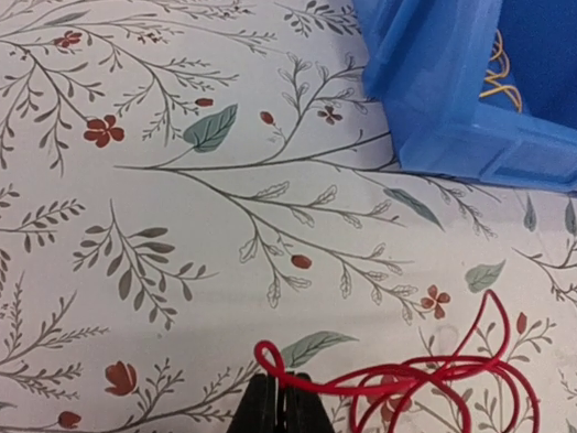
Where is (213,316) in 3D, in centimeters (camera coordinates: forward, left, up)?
(13.0, 2.7, -3.6)

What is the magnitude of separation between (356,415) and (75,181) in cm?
14.4

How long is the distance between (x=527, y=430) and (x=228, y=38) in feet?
0.843

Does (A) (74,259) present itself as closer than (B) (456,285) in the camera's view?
Yes

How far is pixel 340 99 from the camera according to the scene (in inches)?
7.52

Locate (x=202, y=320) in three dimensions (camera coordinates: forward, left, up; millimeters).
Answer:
(128, 31, -37)

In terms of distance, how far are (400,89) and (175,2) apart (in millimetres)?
148

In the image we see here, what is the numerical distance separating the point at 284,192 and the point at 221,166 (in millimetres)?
29

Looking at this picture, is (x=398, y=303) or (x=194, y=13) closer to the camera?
(x=398, y=303)

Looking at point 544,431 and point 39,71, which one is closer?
point 544,431

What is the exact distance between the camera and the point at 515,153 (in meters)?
0.139

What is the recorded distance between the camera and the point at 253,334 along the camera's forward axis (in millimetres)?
130

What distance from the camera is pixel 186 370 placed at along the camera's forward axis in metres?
0.119

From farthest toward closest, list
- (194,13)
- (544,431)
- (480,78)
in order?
(194,13) > (544,431) > (480,78)

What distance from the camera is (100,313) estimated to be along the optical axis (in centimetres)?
12.0

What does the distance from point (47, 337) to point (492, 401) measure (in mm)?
182

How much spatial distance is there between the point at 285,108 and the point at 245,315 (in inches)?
3.99

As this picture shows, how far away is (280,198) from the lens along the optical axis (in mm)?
157

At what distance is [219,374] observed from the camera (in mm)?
121

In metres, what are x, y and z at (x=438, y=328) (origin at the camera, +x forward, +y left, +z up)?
(0.147, -0.064, -0.048)

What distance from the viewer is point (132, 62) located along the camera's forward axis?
0.172 metres

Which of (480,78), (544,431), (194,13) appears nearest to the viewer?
(480,78)

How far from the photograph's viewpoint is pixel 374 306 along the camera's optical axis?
14.5 cm
